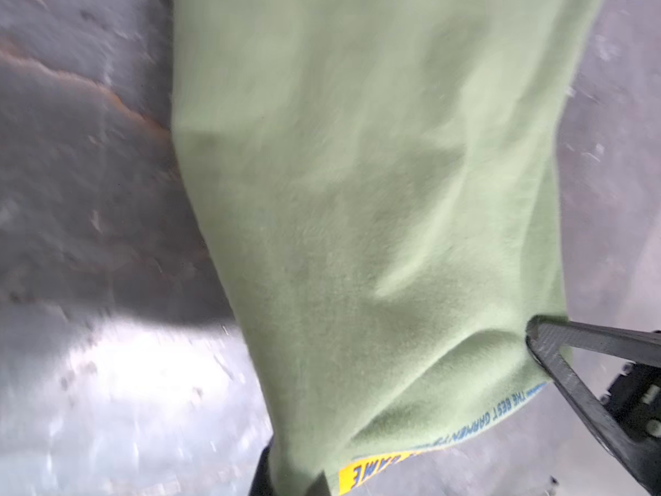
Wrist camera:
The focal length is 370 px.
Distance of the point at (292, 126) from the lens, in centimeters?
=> 11.6 cm
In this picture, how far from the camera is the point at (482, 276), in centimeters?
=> 17.6 cm
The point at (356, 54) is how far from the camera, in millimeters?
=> 122 mm
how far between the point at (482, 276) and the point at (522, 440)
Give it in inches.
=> 13.8 in
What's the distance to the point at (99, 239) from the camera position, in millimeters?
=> 100 mm
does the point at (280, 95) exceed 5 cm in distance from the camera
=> yes
